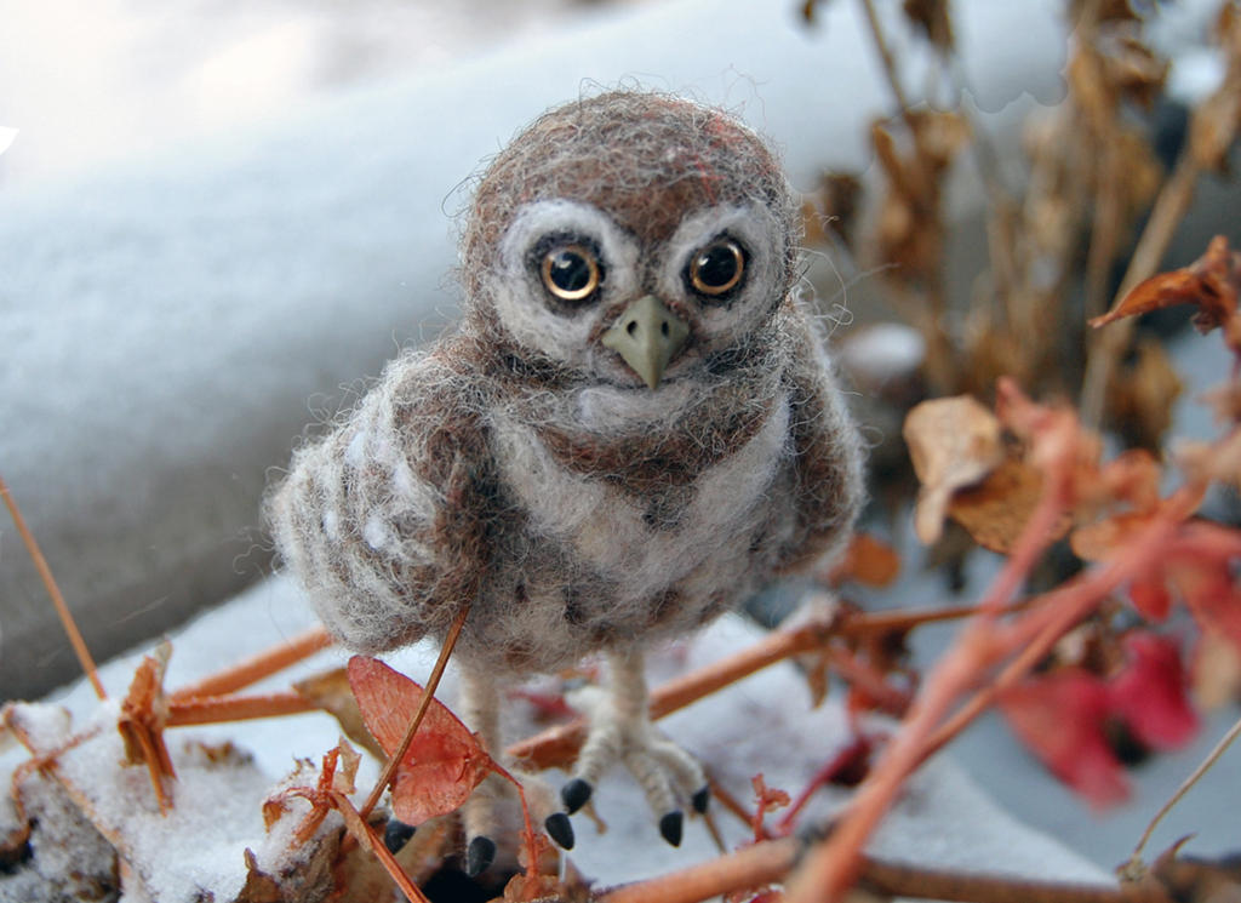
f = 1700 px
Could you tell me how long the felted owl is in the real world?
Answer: Estimated 10.5 centimeters.
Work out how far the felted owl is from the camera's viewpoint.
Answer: Around 22.0 centimeters.
